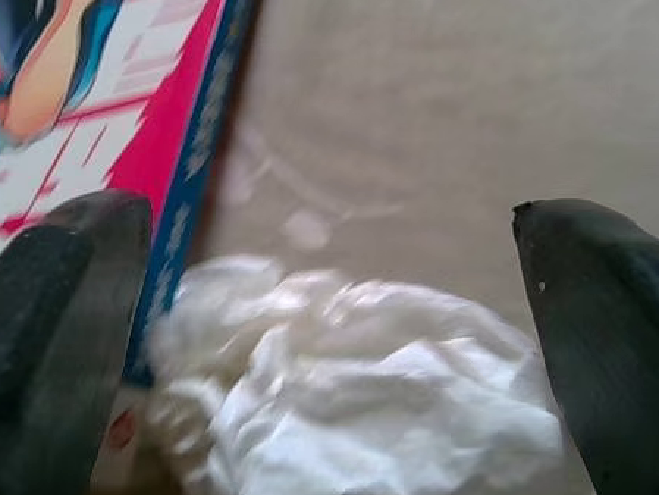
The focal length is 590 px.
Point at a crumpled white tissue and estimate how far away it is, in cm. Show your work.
Location: (355, 413)
Opposite edges: (155, 374), (565, 448)
Span in the image = √((565 - 155)² + (448 - 374)²) = 417 px
Actual span ≈ 6.7 cm
Distance = focal length × actual span / span in the image = 590 × 6.7 / 417 = 9.5 cm
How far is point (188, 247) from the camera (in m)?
0.13
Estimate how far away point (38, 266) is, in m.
0.06
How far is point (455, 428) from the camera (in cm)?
8.6
